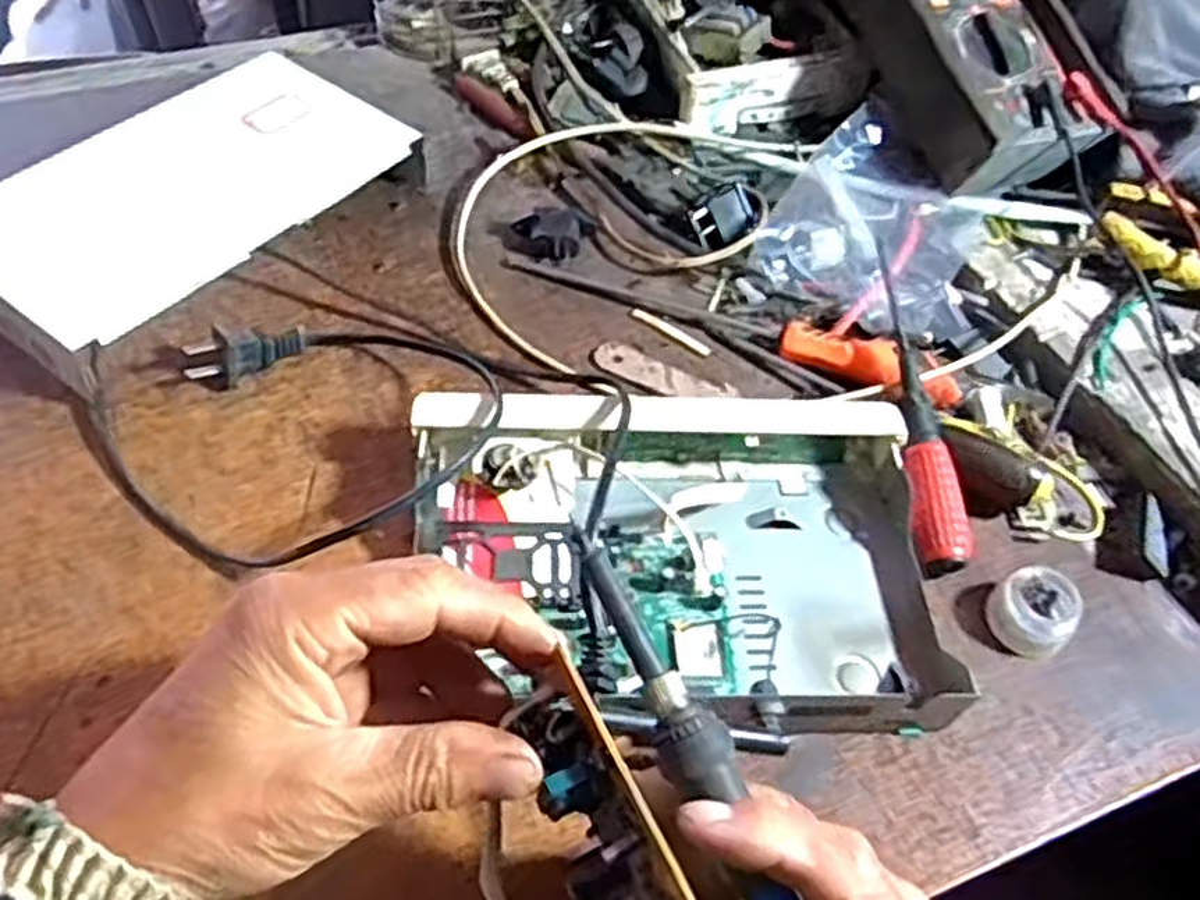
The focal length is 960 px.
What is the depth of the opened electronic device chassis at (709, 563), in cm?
40.9
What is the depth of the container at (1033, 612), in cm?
41.5
